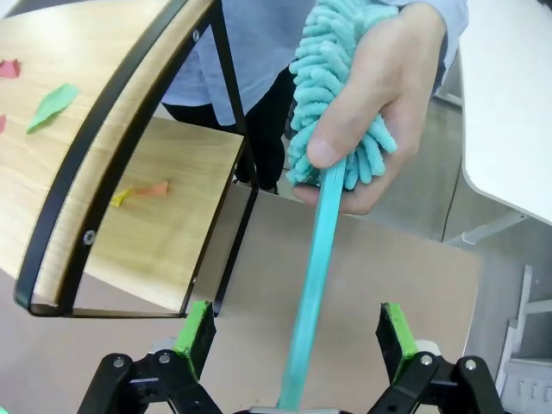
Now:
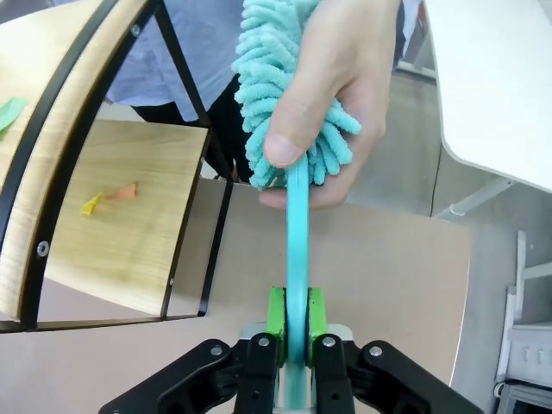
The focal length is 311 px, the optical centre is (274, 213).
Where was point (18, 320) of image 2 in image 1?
[55, 305]
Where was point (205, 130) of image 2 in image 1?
[241, 137]
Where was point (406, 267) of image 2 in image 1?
[417, 290]
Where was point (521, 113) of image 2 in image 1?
[541, 149]
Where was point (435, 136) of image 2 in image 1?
[455, 164]
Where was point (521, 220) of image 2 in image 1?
[530, 254]
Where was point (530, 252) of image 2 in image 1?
[534, 287]
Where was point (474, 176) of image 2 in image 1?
[488, 206]
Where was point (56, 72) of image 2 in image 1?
[121, 67]
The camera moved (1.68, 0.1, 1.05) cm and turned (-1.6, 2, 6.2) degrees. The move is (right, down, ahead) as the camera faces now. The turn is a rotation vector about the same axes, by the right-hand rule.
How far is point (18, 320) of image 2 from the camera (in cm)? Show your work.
Same point in image 1: (55, 305)
Lens distortion: too large to triangulate
Estimated depth ≈ 9.6 cm
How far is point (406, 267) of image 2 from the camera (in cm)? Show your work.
Same point in image 1: (417, 290)
Lens distortion: too large to triangulate
Estimated depth ≈ 43.5 cm
